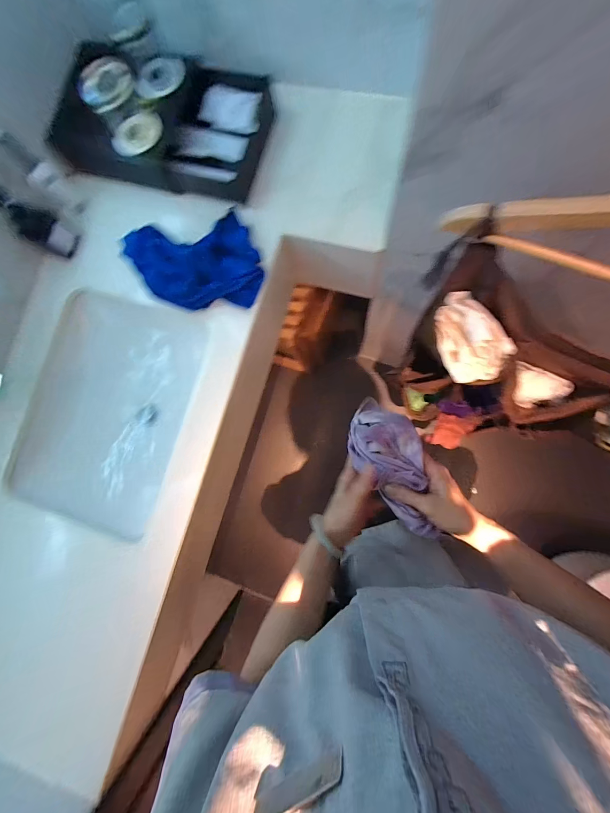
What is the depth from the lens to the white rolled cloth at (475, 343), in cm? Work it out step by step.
Opposite edges: (469, 292), (469, 384)
Real size parallel to the image plane: about 12.0 cm
Apparent size = 384 - 292 = 92 px
Focal length: about 300 px
Distance from the camera = focal length * real size / apparent size = 300 * 12.0 / 92 = 39.1 cm
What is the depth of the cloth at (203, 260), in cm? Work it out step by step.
Opposite edges: (124, 256), (260, 256)
Real size parallel to the image plane: about 26.9 cm
Apparent size = 260 - 124 = 136 px
Distance from the camera = focal length * real size / apparent size = 300 * 26.9 / 136 = 59.3 cm
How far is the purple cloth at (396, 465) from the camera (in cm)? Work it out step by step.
Opposite edges: (349, 428), (440, 534)
Real size parallel to the image plane: about 19.5 cm
Apparent size = sqrt((440 - 349)^2 + (534 - 428)^2) = 140 px
Distance from the camera = focal length * real size / apparent size = 300 * 19.5 / 140 = 41.8 cm
